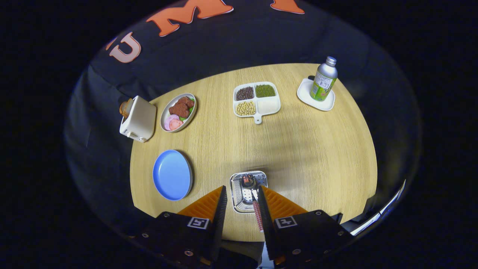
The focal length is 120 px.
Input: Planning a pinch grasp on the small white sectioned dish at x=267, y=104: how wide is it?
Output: 15.3cm
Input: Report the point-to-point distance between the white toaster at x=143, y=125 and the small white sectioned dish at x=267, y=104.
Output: 51.6cm
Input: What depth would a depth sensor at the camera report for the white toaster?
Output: 40.5cm
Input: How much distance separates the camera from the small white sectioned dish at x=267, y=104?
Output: 35.8cm
